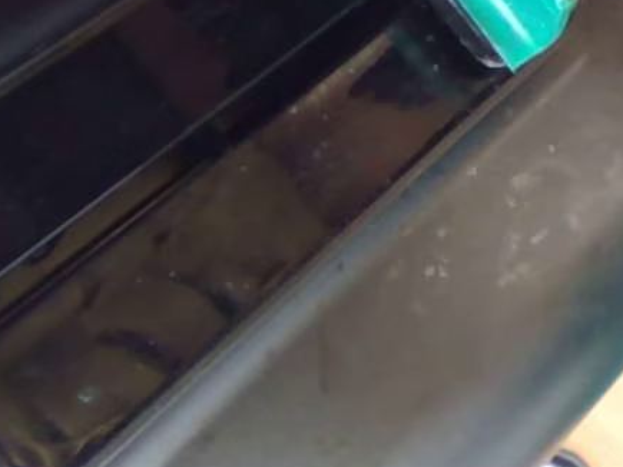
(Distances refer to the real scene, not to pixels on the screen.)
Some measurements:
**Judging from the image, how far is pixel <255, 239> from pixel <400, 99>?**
I'd say 4.4 centimetres.

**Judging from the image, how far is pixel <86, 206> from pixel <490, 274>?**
I'd say 8.0 centimetres.

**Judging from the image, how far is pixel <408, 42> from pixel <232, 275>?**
I'd say 6.4 centimetres.

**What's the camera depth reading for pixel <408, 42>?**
It's roughly 22.1 centimetres from the lens.

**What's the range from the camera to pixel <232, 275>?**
Roughly 19.6 centimetres from the viewpoint.

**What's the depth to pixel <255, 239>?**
Maybe 19.9 centimetres.

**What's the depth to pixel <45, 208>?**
It's about 19.0 centimetres away.

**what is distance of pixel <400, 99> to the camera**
Somewhere near 21.7 centimetres.

